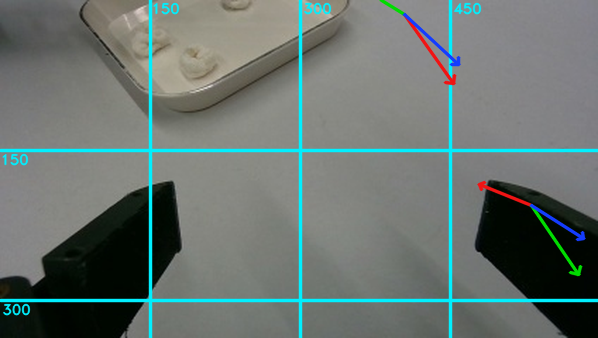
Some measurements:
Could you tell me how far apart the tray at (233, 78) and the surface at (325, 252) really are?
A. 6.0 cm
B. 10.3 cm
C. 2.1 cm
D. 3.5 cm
B

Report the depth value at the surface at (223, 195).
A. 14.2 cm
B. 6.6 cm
A

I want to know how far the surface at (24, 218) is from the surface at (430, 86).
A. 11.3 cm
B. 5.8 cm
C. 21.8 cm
C

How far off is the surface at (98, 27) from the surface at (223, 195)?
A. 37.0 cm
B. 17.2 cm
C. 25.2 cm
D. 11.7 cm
B

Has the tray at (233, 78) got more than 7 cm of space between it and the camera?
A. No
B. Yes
B

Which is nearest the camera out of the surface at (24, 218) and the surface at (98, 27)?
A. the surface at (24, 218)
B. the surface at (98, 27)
A

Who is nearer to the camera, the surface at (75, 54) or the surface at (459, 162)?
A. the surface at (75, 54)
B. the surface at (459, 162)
B

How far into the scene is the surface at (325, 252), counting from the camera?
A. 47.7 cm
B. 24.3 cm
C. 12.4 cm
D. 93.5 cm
C

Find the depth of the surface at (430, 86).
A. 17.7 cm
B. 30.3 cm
A

